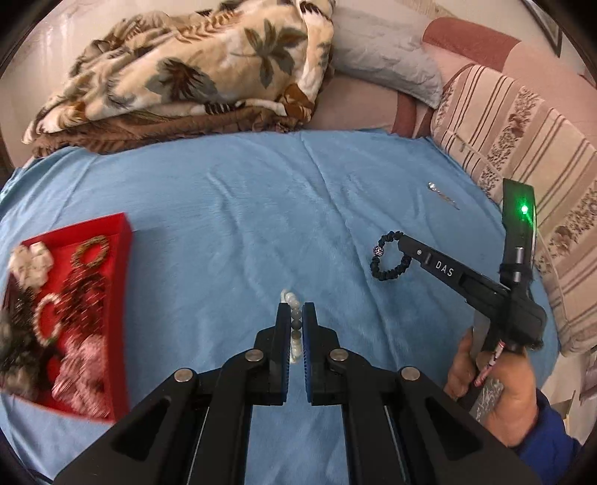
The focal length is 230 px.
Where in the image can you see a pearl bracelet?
(295, 317)

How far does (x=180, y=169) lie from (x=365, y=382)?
39.0cm

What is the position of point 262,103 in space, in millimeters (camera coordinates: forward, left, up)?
(411, 71, 309)

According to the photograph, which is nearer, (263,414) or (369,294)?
(263,414)

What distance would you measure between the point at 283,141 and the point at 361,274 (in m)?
0.31

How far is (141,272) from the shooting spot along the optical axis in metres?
0.21

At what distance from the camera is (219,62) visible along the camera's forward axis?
300 mm

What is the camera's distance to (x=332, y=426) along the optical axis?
0.496 feet

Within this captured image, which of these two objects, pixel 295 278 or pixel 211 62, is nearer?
pixel 295 278

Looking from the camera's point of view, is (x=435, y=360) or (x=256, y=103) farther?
(x=256, y=103)

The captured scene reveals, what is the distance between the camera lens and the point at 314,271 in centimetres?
25.2

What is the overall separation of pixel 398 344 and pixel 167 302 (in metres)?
0.24

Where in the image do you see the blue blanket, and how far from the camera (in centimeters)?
(243,224), 27.8 centimeters

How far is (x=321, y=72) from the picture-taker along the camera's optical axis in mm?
358

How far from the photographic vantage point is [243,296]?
22.2cm

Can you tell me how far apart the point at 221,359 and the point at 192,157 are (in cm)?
33.8

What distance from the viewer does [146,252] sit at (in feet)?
0.76

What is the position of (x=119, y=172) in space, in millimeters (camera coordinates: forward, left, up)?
(315, 329, 145)

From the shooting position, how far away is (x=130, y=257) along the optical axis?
8.75 inches

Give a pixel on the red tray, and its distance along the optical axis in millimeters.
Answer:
(125, 239), 216 millimeters
